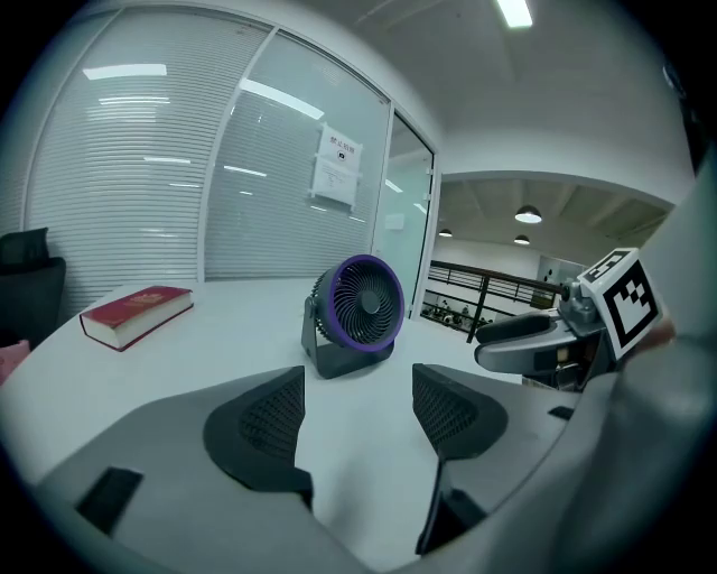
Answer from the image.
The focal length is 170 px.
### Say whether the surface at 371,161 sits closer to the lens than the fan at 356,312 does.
No

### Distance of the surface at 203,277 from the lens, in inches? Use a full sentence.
The distance between the lens and the surface at 203,277 is 24.4 in.

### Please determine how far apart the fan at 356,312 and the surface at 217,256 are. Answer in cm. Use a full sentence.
Taking depth into account, the fan at 356,312 and the surface at 217,256 are 80.6 cm apart.

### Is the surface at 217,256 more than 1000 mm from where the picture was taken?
No

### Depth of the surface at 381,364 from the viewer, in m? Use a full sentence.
Seen from the camera, the surface at 381,364 lies at a depth of 0.306 m.

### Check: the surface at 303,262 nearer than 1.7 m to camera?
Yes

